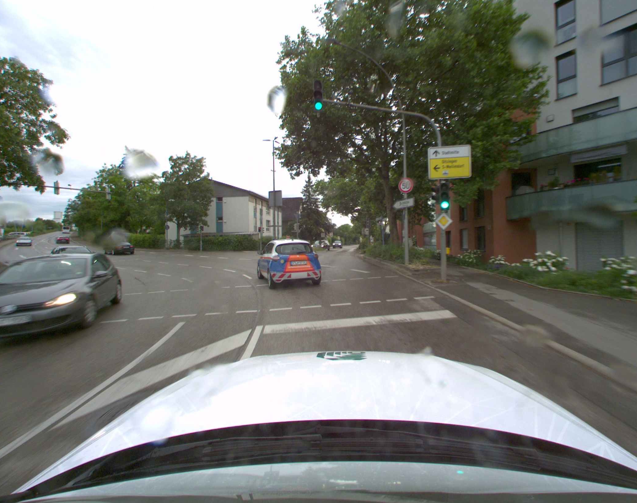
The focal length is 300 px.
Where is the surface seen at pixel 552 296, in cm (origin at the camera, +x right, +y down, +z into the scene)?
(525, 100, 642)

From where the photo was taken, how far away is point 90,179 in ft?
202

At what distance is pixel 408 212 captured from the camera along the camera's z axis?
23964 millimetres

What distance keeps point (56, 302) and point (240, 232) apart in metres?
35.4

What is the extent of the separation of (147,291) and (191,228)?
29.5m

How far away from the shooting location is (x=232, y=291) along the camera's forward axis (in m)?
9.44

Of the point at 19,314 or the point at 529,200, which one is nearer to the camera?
the point at 19,314

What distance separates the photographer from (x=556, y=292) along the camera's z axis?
7.01m

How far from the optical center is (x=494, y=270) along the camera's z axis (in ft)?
37.5

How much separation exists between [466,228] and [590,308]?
1722 cm

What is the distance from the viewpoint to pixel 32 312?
226 inches

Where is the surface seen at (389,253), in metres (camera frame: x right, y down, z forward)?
(3.66, 0.11, 15.12)

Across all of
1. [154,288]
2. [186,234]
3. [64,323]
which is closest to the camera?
[64,323]

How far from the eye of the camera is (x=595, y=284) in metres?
7.28

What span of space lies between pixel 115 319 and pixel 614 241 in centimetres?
1969

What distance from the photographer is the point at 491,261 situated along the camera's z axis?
47.9 feet

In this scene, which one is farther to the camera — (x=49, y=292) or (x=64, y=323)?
(x=64, y=323)

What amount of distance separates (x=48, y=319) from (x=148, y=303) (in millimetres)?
2338

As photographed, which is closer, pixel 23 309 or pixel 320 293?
pixel 23 309

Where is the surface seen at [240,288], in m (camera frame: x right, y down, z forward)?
(-2.50, 1.17, 9.83)

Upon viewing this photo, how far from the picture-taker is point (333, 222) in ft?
216

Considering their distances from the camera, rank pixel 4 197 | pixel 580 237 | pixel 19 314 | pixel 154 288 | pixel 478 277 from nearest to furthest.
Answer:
pixel 19 314, pixel 478 277, pixel 154 288, pixel 580 237, pixel 4 197

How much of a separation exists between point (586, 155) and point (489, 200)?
477 cm
